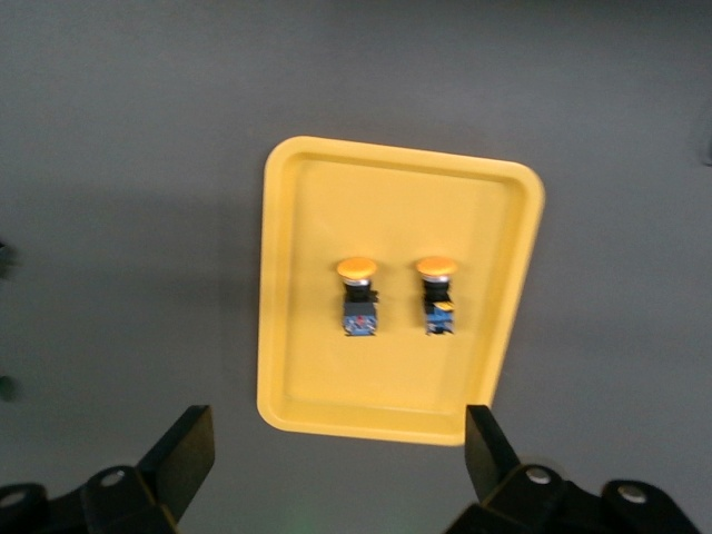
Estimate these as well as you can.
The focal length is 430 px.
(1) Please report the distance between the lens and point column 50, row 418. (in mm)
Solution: 538
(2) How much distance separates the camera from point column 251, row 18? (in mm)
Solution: 388
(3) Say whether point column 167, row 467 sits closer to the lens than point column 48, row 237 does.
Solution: Yep.
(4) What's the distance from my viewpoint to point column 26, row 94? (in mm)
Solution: 411
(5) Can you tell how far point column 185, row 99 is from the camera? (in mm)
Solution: 412
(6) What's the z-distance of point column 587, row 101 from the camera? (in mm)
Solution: 410
